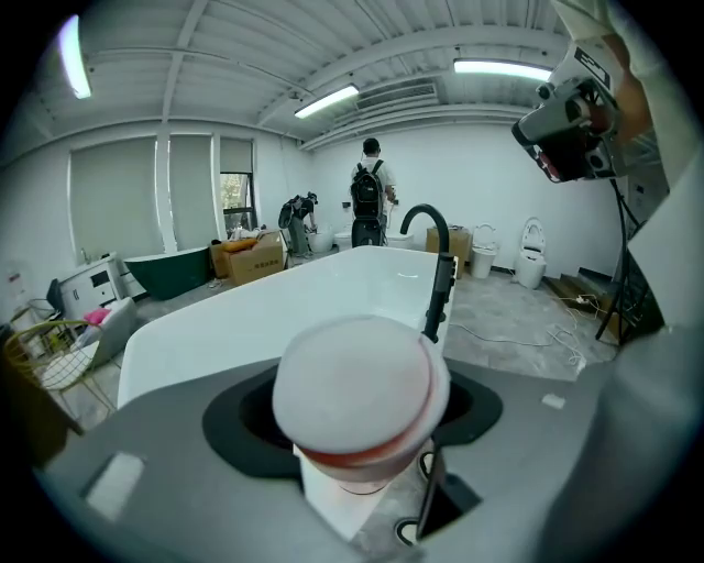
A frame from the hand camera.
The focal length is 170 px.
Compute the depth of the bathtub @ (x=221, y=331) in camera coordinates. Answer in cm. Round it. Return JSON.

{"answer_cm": 51}

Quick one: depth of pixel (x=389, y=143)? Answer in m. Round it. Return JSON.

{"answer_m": 2.56}

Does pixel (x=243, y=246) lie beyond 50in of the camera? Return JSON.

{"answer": true}

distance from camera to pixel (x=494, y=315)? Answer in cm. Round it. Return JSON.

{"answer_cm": 130}

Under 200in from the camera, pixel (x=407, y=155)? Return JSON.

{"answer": true}

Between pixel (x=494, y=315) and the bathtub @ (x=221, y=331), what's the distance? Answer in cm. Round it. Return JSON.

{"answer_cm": 201}

